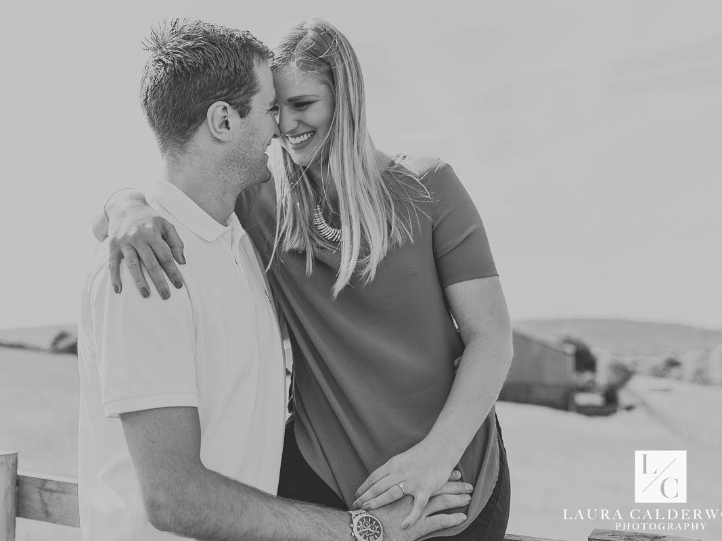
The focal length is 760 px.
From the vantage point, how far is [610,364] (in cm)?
5843

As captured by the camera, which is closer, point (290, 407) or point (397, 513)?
point (397, 513)

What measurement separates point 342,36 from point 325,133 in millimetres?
296

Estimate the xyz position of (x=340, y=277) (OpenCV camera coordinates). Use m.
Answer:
(-0.06, 0.02, 2.00)

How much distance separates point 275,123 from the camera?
6.74ft

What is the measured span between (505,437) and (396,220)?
1395 inches

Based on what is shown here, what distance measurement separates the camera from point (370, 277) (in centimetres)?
201

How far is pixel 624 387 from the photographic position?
5650 cm

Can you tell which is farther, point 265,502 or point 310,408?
point 310,408

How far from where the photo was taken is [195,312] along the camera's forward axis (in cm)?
168

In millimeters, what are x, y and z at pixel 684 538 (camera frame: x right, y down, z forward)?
(717, 595, 1685)

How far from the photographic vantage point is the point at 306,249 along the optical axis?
2.10 metres

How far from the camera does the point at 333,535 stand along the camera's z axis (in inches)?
68.4

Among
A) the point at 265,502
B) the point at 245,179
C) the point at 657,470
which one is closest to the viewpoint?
the point at 265,502

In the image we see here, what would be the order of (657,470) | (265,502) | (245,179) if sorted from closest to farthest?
(265,502) → (245,179) → (657,470)

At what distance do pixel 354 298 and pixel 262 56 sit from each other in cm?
69

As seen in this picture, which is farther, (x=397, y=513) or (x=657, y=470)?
(x=657, y=470)

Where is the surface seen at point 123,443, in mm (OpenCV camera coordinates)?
(-527, 384, 1684)

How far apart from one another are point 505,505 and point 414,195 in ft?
2.93

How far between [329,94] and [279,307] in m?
0.62

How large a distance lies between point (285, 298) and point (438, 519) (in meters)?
0.72

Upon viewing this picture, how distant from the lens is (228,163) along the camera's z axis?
1928 mm

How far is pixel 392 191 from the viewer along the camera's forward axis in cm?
211
